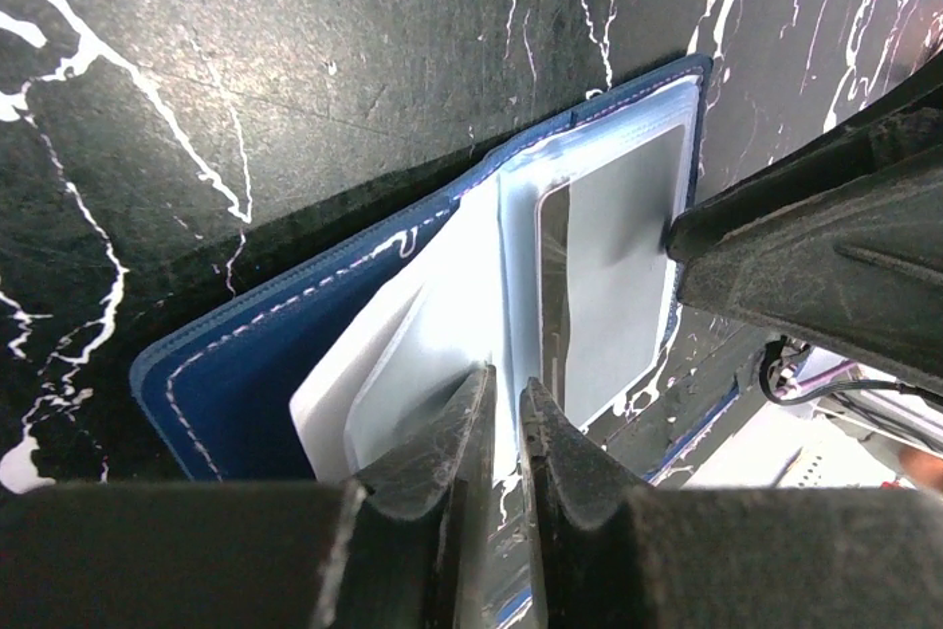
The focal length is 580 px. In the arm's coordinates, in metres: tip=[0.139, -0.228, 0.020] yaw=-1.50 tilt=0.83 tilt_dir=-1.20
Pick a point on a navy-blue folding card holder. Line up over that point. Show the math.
Navy-blue folding card holder: at (223, 388)
Spot straight below the gripper: (499, 379)
Offset right in the picture ≈ -0.061 m
Offset up in the picture ≈ 0.037 m
Picture right, in the arm's axes = (cos(yaw), sin(yaw)) = (cos(-1.50), sin(-1.50)) = (0.071, -0.997)
Picture up, in the arm's axes = (-sin(yaw), cos(yaw)) = (0.997, 0.071)
Move = offset right × picture right + offset up × picture up = -0.061 × (0.071, -0.997) + 0.037 × (0.997, 0.071) = (0.033, 0.063) m
Target = tip + move = (0.139, -0.228) + (0.033, 0.063) = (0.172, -0.165) m
Distance to move = √(0.033² + 0.063²) = 0.071 m
Lined up to begin with (within 0.02 m)? 0.071 ≥ 0.02, so no
